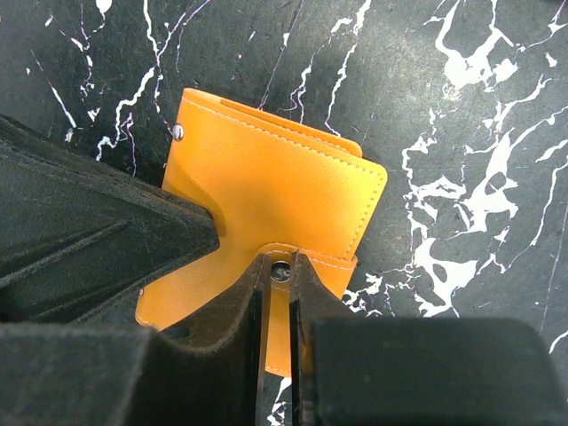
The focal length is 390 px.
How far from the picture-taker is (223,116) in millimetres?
140

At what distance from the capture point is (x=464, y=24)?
0.429ft

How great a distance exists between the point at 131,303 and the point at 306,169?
0.361ft

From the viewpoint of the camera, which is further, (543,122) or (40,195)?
(543,122)

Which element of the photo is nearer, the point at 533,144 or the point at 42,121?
the point at 533,144

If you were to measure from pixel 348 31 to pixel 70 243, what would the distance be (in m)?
0.116

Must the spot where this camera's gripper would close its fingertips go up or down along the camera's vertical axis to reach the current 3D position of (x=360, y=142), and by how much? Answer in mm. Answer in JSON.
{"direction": "up", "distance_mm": 46}

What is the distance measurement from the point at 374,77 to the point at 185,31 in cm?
7.2

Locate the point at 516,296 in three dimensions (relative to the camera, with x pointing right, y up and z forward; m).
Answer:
(0.100, -0.036, 0.160)

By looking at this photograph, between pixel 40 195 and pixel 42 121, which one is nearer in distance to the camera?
pixel 40 195

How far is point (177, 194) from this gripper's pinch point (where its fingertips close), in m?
0.048

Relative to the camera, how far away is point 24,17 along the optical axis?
0.150m

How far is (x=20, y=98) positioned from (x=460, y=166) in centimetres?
17.9

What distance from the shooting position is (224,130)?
5.55 inches

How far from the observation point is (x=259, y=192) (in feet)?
0.480

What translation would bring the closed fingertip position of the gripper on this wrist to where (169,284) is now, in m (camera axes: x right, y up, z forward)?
(-0.047, -0.011, 0.017)

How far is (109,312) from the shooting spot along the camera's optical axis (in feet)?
0.622

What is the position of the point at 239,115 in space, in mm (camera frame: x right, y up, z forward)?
(-16, 35, 140)

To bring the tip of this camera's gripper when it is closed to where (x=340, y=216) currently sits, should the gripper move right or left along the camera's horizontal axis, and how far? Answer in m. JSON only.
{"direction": "right", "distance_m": 0.023}

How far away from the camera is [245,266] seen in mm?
125

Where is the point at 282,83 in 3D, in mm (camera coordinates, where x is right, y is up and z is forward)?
(0, 49, 145)

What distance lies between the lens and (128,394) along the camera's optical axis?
39mm

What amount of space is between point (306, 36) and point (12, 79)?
4.71 inches

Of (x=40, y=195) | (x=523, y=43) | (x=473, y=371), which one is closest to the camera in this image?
(x=473, y=371)

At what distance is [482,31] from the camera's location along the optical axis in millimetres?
131

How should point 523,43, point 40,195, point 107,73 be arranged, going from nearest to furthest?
point 40,195 < point 523,43 < point 107,73
